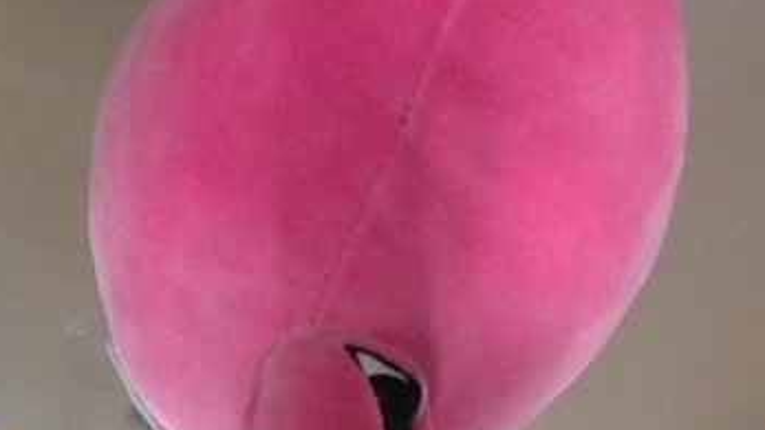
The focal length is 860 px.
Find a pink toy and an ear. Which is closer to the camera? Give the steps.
Pink toy: pixel (393, 115), depth ≈ 17.2 cm
Ear: pixel (316, 420), depth ≈ 13.8 cm
Depths: 13.8 < 17.2
Answer: ear
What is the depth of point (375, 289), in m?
0.163
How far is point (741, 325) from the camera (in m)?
0.736
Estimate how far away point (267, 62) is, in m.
0.176
